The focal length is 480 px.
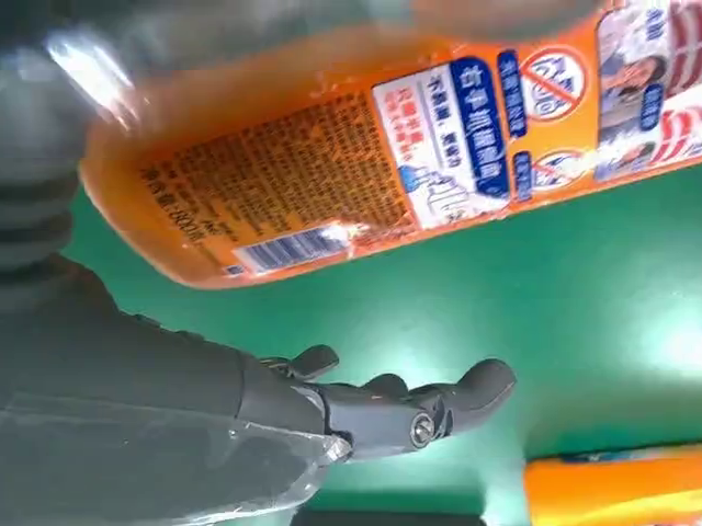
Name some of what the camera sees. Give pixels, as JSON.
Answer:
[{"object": "bottle", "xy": [454, 144]}]

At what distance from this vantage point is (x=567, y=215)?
0.657ft

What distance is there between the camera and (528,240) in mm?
213

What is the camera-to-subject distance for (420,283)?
244 mm

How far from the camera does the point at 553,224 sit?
0.671ft

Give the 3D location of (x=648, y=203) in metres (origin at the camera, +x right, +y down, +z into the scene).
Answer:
(0.127, -0.026, 0.191)

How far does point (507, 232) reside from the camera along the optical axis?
0.693 feet

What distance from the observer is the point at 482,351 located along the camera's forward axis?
0.289 metres

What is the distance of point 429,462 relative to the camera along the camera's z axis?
0.463 metres

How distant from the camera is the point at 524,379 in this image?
31.6 cm
